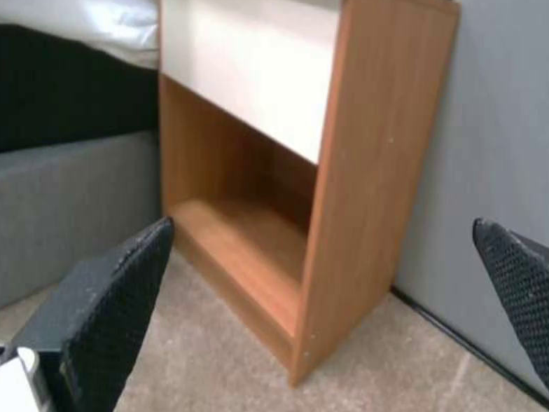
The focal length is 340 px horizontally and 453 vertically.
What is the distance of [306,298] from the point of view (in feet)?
1.512

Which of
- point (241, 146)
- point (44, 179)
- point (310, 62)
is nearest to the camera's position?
point (310, 62)

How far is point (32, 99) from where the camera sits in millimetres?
519

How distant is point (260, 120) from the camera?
46.6cm

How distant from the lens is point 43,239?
1.909 ft

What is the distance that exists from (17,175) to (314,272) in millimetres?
453

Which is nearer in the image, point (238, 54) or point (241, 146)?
point (238, 54)

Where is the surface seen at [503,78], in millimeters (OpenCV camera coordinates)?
(357, -149, 508)

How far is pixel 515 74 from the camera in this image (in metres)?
0.497

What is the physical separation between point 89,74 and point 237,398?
17.28 inches

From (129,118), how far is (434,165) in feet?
1.814

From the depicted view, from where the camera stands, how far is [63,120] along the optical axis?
0.558m

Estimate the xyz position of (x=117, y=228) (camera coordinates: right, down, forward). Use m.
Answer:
(-0.306, 0.034, 0.683)

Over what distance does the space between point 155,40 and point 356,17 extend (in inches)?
14.74

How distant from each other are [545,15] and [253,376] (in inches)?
23.01

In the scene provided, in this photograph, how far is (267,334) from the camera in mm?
555

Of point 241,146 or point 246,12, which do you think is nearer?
point 246,12

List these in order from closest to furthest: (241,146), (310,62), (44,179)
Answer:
(310,62)
(44,179)
(241,146)

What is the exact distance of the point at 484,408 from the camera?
53.0 cm

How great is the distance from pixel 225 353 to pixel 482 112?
1.678 feet

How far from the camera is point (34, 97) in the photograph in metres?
0.520

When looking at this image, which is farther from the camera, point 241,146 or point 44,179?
point 241,146

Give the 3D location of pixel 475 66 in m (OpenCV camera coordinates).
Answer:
(0.324, -0.168, 0.532)
